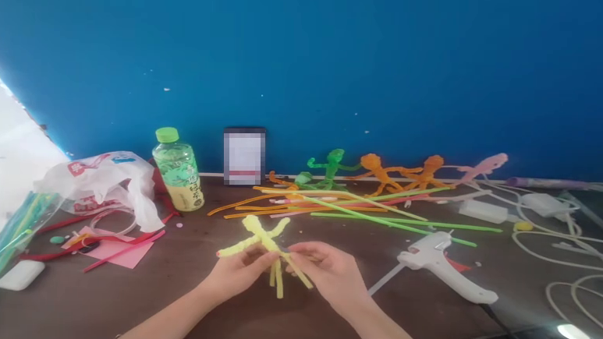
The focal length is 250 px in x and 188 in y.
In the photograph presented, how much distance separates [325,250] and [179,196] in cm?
25.7

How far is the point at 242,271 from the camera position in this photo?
282mm

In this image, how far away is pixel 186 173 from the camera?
14.21 inches

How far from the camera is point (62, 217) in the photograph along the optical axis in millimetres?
360

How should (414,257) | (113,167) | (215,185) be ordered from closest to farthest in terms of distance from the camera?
(113,167) < (414,257) < (215,185)

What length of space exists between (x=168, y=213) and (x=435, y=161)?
523mm

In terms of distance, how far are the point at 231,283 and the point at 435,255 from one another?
0.984 ft

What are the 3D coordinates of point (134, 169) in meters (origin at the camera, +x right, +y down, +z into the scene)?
(-0.251, -0.005, 0.331)

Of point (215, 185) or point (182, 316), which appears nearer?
point (182, 316)

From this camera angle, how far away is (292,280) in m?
0.36

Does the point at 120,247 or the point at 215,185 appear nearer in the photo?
the point at 120,247

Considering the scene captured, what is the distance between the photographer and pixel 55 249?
30.5cm

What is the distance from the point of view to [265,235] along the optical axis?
1.055 ft

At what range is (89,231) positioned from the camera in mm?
345

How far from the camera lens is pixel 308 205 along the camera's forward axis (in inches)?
19.18

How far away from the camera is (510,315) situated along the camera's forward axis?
36.4 centimetres

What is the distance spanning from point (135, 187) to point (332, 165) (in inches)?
14.28

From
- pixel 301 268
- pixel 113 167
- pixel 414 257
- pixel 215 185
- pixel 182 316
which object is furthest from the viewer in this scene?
pixel 215 185

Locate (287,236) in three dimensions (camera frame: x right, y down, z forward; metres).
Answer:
(-0.022, 0.150, 0.419)

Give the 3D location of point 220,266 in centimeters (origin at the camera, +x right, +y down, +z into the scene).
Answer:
(-9.7, 16.2, 28.3)

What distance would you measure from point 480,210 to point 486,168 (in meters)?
0.10

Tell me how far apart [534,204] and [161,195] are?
0.69 meters
